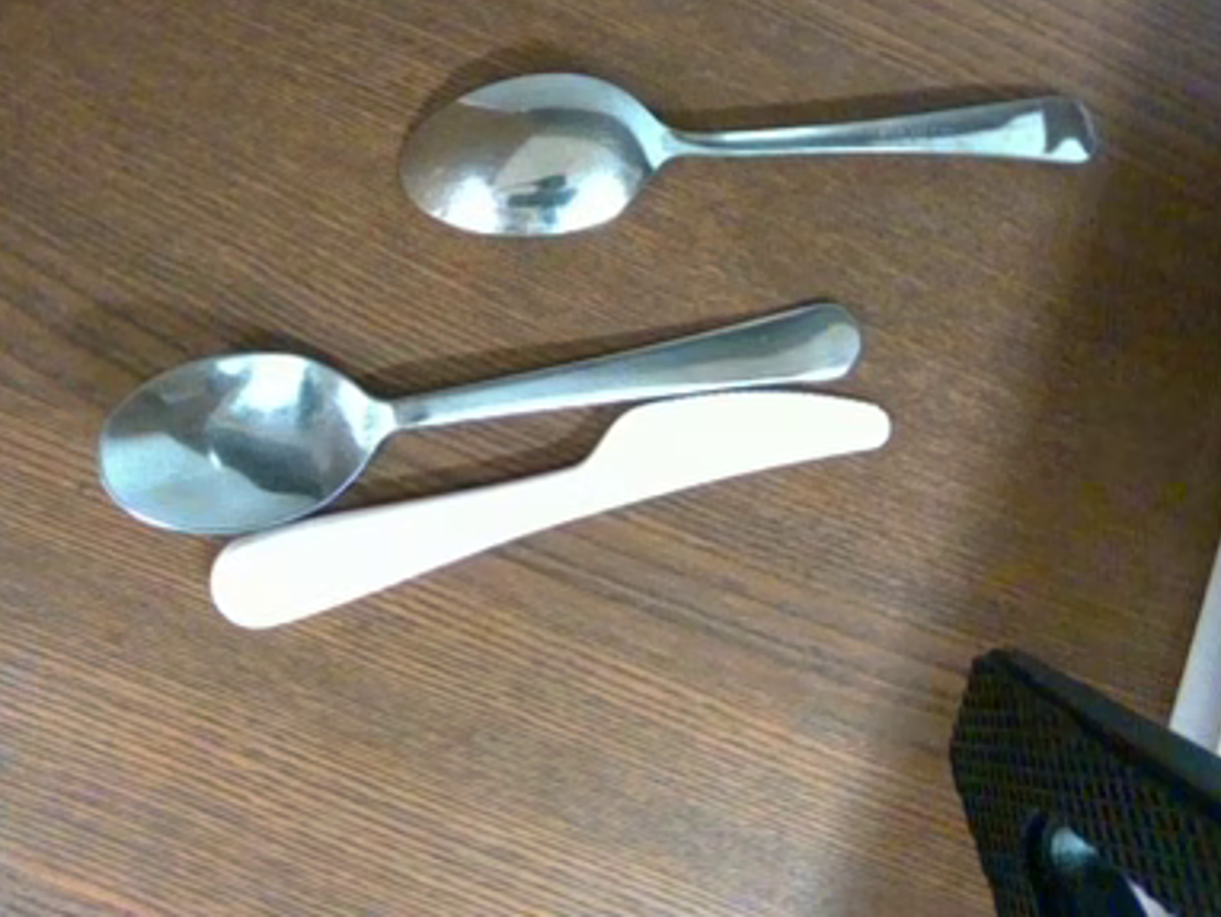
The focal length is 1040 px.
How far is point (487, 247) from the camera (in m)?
0.27
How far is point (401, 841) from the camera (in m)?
0.24
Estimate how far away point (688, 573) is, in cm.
26.0
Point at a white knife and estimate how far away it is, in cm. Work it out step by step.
Location: (535, 509)
Endpoints: (212, 590), (852, 399)
Apparent size = √((852 − 212)² + (590 − 399)²) = 668 px
Real size ≈ 16.7 cm
Depth = focal length × real size / apparent size = 1040 × 16.7 / 668 = 26.0 cm
